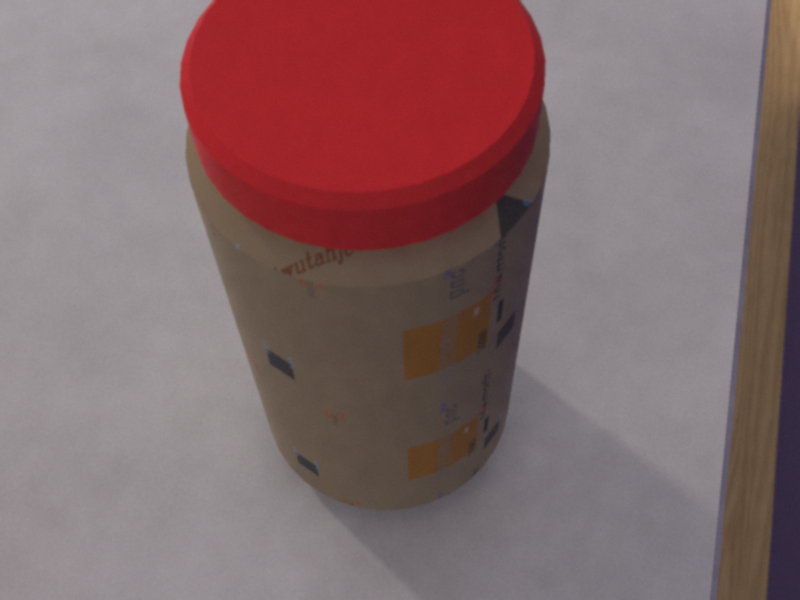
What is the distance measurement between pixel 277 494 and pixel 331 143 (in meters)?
0.139

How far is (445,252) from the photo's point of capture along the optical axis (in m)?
0.171

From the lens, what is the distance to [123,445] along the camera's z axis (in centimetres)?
28.3

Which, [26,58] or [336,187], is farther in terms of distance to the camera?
[26,58]

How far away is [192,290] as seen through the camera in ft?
1.010

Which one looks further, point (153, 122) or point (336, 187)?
point (153, 122)

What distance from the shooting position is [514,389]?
11.37 inches

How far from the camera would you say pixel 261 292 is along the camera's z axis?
184 millimetres

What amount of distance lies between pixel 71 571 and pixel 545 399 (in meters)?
0.135

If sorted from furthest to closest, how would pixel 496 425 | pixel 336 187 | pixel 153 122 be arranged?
pixel 153 122 → pixel 496 425 → pixel 336 187

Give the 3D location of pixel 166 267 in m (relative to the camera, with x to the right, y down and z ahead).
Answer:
(-0.071, -0.010, 0.312)

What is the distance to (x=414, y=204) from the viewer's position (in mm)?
157

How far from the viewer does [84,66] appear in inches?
14.00

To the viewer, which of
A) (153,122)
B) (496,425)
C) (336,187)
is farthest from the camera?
(153,122)

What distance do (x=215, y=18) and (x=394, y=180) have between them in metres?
0.047

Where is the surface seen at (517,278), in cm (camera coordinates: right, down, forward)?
(2.3, -0.4, 19.7)

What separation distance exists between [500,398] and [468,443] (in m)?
0.013

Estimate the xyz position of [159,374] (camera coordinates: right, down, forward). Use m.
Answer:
(-0.069, 0.021, 0.294)

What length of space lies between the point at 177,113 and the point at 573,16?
143 mm

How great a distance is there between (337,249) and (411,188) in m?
0.020

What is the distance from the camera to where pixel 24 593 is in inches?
10.33

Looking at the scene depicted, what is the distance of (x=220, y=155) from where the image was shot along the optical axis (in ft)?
0.529

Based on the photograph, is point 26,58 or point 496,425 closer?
point 496,425
